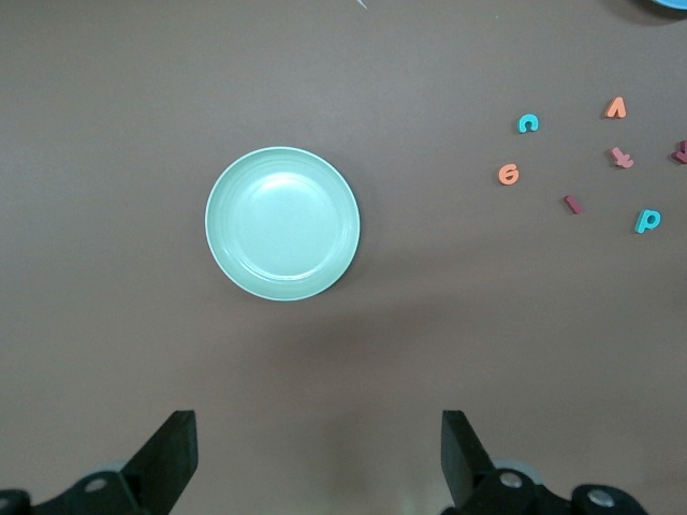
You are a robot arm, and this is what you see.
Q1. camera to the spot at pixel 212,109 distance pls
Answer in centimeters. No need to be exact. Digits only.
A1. 52

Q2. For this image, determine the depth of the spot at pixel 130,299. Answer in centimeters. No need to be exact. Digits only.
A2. 58

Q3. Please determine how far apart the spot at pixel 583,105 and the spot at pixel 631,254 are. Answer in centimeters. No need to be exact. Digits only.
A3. 21

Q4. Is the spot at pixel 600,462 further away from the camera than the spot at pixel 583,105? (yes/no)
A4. Yes.

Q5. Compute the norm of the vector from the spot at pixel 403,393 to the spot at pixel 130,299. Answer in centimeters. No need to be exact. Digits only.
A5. 41

